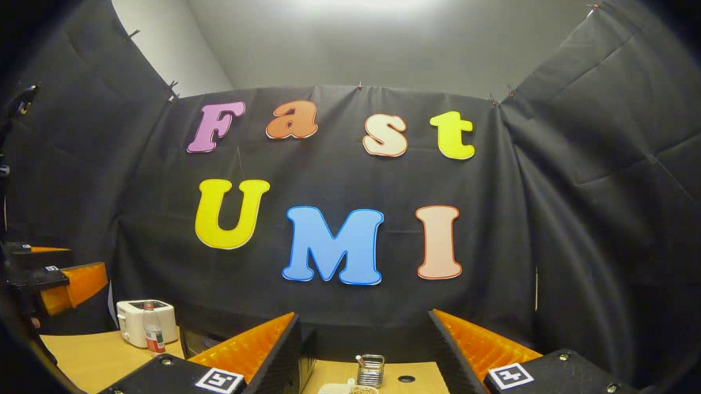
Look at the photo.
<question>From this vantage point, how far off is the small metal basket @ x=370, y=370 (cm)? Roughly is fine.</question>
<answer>It's 57 cm away.</answer>
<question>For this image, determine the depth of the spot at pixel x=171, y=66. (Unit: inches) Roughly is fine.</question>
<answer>Around 71 in.</answer>
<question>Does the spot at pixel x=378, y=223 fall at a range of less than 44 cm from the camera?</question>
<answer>Nope.</answer>
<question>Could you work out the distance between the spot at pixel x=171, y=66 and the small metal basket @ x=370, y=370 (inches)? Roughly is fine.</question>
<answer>Approximately 123 in.</answer>
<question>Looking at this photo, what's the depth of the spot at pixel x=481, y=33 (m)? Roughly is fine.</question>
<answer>The spot at pixel x=481, y=33 sits about 1.74 m away.</answer>
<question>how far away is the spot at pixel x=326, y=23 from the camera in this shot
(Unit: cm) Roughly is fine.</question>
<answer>Somewhere near 199 cm.</answer>
